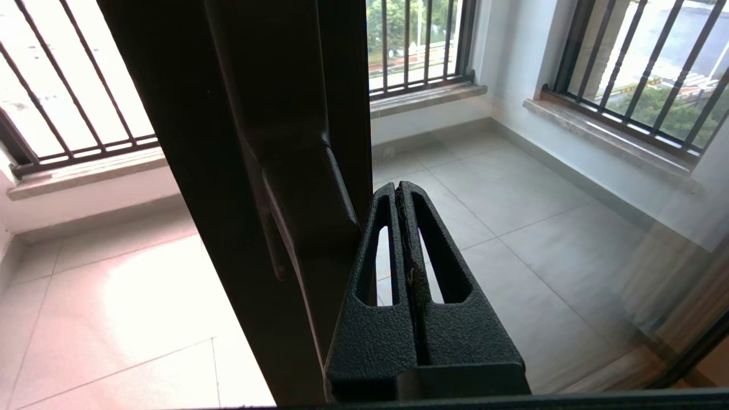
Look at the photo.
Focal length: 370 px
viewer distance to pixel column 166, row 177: 5.0 feet
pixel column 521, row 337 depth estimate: 3.6 feet
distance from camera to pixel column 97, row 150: 4.9 feet
